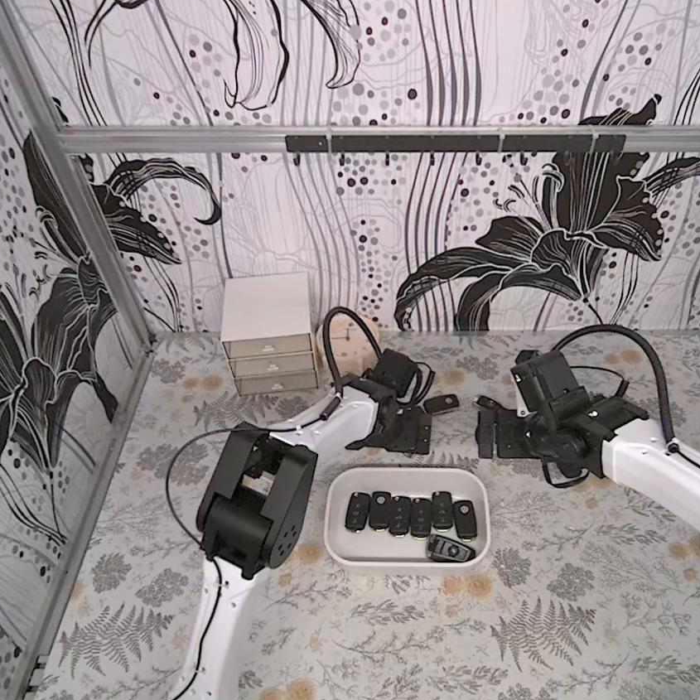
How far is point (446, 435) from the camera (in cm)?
107.8
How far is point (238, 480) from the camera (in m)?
0.61
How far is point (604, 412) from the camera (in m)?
0.65
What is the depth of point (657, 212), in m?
1.07
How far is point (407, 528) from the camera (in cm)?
95.5
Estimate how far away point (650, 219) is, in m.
1.08
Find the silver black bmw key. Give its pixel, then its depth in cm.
(439, 546), 92.6 cm
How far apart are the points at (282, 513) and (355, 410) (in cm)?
18.4
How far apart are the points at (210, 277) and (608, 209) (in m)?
0.74
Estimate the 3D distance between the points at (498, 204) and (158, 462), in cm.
74.2
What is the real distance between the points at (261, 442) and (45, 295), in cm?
54.8
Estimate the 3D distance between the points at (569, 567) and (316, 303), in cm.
68.4
